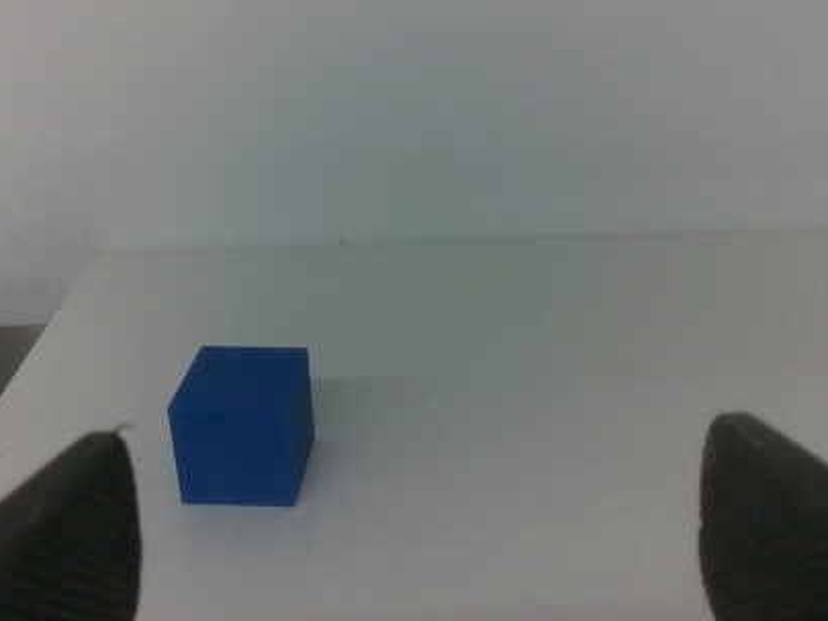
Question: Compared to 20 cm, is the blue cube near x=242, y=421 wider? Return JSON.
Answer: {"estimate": false}

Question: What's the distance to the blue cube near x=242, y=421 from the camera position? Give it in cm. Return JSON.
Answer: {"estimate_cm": 38.4}

